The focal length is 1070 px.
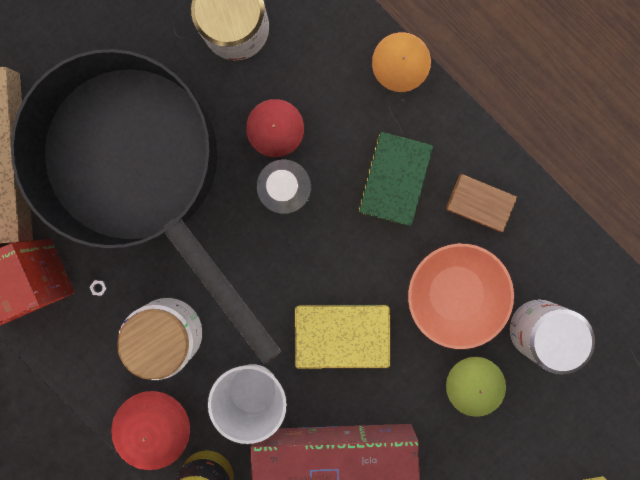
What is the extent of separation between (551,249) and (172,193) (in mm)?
427

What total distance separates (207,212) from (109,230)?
0.363 ft

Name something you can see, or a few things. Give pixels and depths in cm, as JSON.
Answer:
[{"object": "bowl", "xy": [461, 296], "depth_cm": 119.3}, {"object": "sponge", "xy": [395, 178], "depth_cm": 116.6}]

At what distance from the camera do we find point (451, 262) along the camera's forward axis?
118.7 cm

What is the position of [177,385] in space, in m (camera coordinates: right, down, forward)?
(-0.160, 0.163, 1.200)

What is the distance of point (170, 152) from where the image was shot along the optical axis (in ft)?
3.90

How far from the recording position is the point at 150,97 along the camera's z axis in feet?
3.89

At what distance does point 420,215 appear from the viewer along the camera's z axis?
3.919 ft

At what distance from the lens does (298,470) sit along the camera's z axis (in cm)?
111.2

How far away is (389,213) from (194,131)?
23.5cm

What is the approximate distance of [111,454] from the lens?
82.28 inches

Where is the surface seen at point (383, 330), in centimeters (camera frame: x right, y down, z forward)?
(6.9, 9.9, 117.1)

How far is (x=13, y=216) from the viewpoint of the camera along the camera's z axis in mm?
1139

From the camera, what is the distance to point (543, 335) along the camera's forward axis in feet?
3.53

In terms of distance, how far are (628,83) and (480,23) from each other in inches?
12.44
